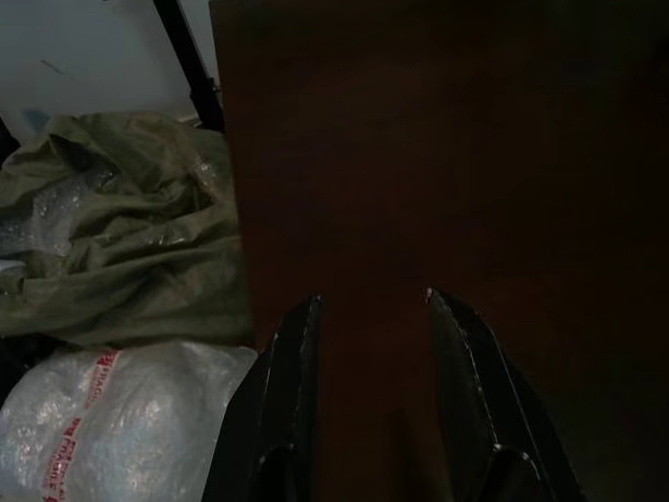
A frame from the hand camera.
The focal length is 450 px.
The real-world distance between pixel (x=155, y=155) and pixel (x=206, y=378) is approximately 17.0 inches.
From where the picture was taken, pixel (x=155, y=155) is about 33.1 inches away.
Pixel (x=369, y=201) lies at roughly 10.3 inches from the camera.
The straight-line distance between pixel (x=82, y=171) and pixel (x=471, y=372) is 36.0 inches.
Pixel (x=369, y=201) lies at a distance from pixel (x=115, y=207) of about 23.7 inches.
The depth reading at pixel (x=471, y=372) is 3.1 inches.
